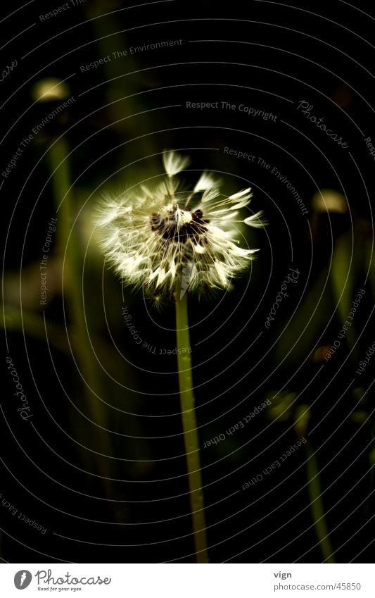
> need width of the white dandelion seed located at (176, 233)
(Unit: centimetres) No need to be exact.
4
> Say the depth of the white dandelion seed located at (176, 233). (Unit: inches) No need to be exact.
7
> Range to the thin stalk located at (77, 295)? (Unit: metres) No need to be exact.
0.21
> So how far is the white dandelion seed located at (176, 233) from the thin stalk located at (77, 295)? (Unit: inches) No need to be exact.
2
